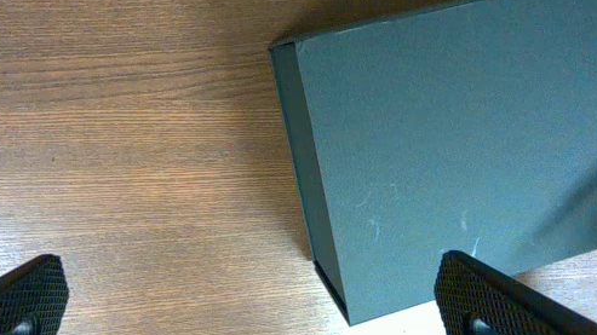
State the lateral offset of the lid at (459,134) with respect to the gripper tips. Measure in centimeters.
Right by 12.3 cm

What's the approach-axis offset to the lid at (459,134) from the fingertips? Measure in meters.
Approximately 0.141 m

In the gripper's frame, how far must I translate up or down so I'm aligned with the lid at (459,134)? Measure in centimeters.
Down by 3.1 cm

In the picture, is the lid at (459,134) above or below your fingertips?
Above

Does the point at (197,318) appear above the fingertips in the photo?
No

